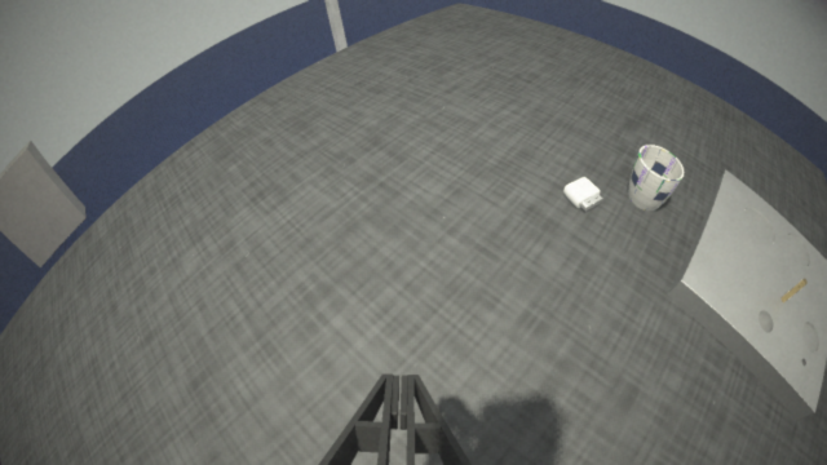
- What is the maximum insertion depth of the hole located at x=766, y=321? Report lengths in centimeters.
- 1.0 centimetres
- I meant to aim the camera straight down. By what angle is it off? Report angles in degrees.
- 37°
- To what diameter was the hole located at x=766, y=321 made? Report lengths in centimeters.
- 2.0 centimetres
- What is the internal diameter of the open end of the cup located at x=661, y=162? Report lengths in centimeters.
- 4.3 centimetres
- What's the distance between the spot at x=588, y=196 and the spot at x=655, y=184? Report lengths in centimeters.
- 6.3 centimetres
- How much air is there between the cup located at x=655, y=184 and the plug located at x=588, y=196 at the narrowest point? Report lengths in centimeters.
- 3.3 centimetres
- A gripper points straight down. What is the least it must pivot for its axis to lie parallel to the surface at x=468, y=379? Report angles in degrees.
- 90°
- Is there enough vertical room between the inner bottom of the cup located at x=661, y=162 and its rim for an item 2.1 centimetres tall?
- yes
